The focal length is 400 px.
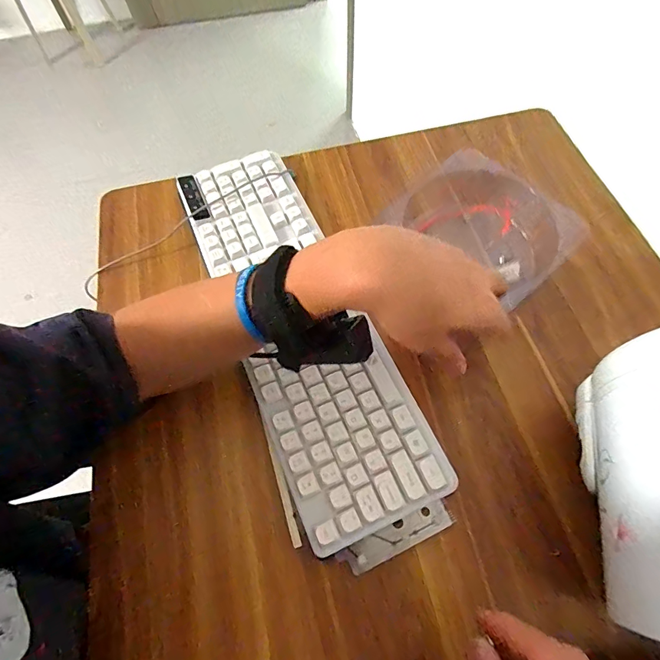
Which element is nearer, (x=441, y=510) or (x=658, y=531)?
(x=658, y=531)

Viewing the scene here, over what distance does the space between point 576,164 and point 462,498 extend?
441 millimetres

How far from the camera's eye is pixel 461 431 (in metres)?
0.36

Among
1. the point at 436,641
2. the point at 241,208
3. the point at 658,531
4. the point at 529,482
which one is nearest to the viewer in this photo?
the point at 658,531

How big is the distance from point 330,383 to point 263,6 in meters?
2.35

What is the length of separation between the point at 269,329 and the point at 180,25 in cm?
247.8

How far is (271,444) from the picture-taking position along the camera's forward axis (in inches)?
13.42

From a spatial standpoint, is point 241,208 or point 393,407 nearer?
point 393,407

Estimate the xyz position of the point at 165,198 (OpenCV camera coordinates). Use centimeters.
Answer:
(-20.1, -16.0, 49.0)

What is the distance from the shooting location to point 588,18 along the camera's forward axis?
128.0 cm

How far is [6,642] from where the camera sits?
20.9 centimetres

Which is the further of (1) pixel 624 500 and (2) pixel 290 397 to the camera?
(2) pixel 290 397

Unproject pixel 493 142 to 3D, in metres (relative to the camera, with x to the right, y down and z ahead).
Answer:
(0.210, -0.241, 0.516)

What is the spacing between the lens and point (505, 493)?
335 mm

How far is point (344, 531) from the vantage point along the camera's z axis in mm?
306

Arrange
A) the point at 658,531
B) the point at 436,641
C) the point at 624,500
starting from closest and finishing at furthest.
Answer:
the point at 658,531
the point at 624,500
the point at 436,641

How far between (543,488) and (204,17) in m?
2.49

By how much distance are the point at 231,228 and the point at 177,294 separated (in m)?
0.16

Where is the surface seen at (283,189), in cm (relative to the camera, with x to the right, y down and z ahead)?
(-5.4, -16.2, 46.4)

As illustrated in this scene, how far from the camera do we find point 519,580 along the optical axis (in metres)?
0.31

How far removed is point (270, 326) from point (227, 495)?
0.17 metres

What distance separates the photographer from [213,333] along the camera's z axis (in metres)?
0.31

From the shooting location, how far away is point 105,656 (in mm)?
291
